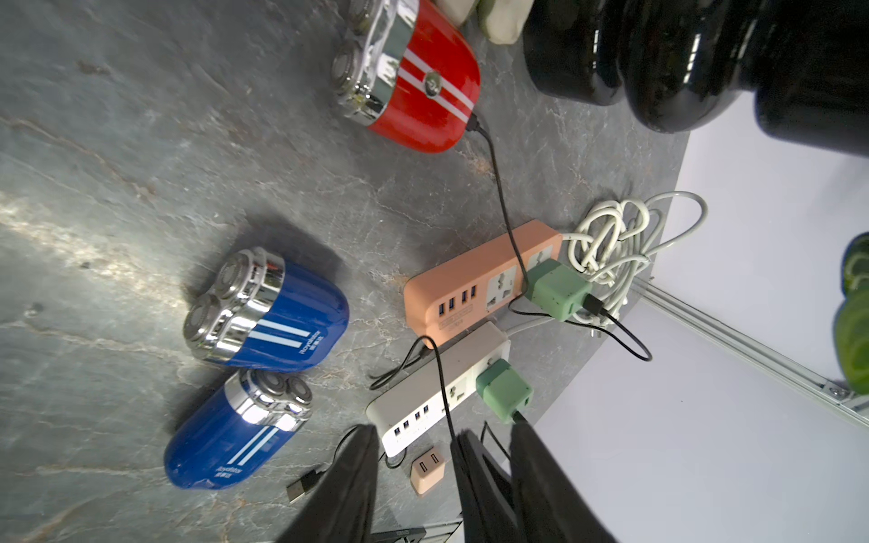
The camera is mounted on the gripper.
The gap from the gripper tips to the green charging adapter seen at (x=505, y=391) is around 9 inches.
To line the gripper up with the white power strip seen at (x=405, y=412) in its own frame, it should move 1 inch left and 6 inches down.
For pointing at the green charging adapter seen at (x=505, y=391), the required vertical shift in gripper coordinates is down.
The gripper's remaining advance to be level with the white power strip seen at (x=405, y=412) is 5 inches.
